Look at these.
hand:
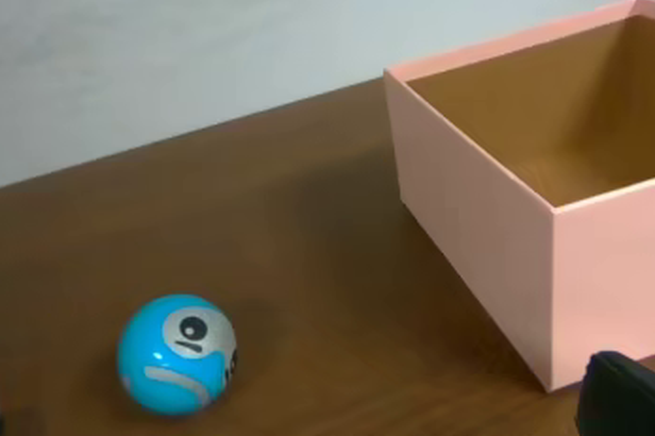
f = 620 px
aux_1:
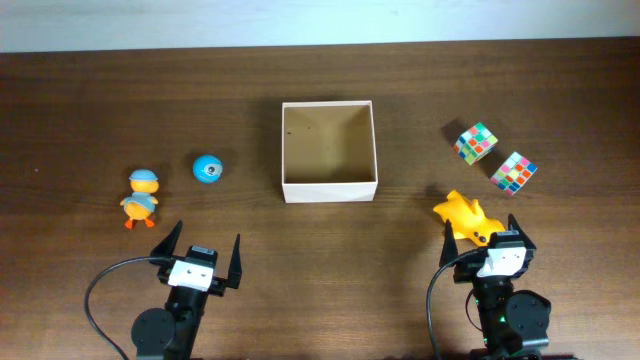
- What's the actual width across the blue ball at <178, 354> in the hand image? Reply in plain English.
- The span of the blue ball at <178, 354> in the hand image from edge to edge is 5.6 cm.
